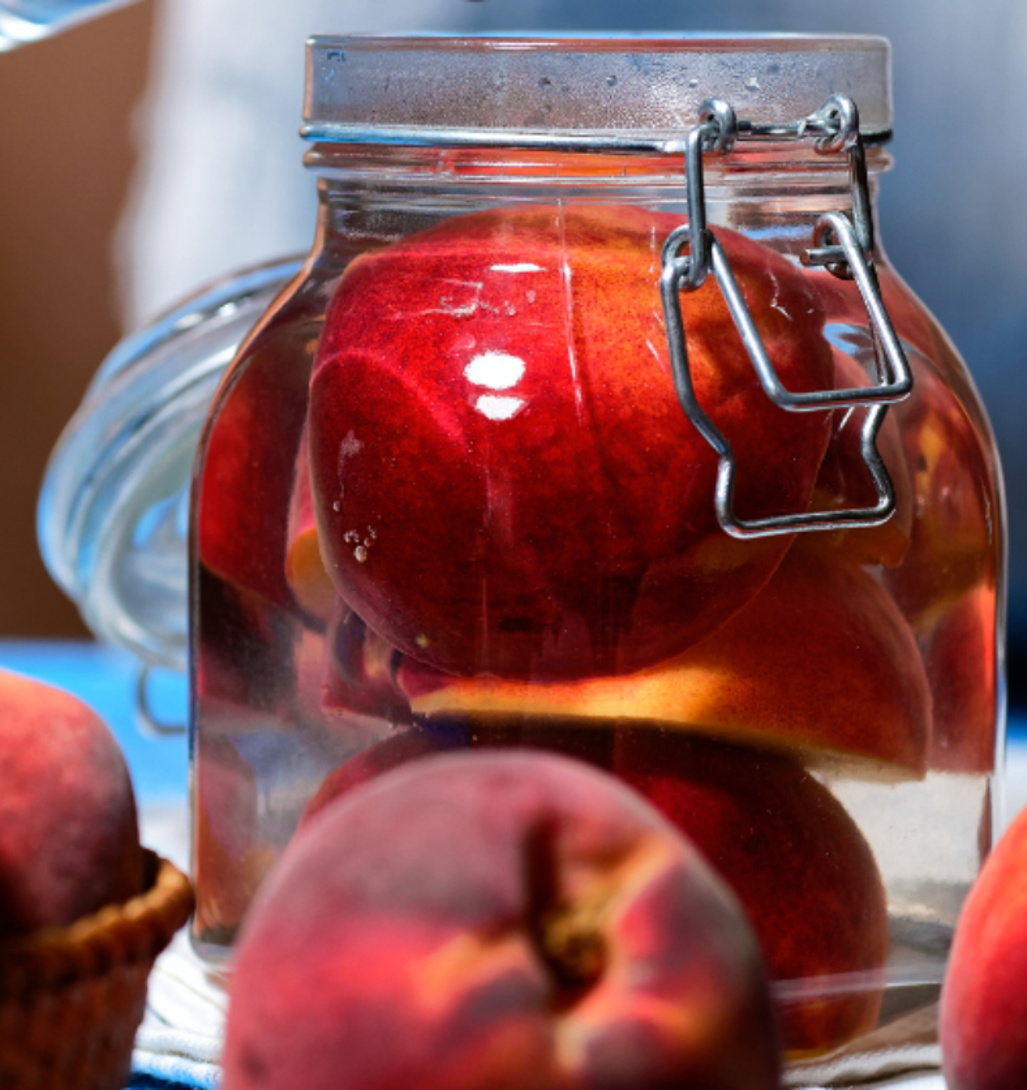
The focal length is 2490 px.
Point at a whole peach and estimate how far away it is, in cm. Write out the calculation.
Pixel: (551, 440)
Opposite edges: (313, 494), (829, 373)
Size in pixels = √((829 - 313)² + (494 - 373)²) = 530 px
True size ≈ 8.3 cm
Depth = focal length × true size / size in pixels = 2490 × 8.3 / 530 = 39.0 cm
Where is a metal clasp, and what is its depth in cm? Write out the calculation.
Pixel: (824, 252)
Opposite edges: (761, 127), (812, 530)
Size in pixels = √((812 - 761)² + (530 - 127)²) = 406 px
True size ≈ 6.3 cm
Depth = focal length × true size / size in pixels = 2490 × 6.3 / 406 = 38.6 cm
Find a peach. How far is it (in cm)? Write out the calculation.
Pixel: (751, 677)
Opposite edges: (411, 700), (923, 669)
Size in pixels = √((923 - 411)² + (700 - 669)²) = 513 px
True size ≈ 8.4 cm
Depth = focal length × true size / size in pixels = 2490 × 8.4 / 513 = 40.8 cm
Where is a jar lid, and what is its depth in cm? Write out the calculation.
Pixel: (578, 86)
Opposite edges: (306, 97), (890, 76)
Size in pixels = √((890 - 306)² + (97 - 76)²) = 584 px
True size ≈ 9.4 cm
Depth = focal length × true size / size in pixels = 2490 × 9.4 / 584 = 40.1 cm
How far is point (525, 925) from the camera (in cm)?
29.2
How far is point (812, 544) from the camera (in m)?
0.411
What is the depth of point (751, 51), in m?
0.403
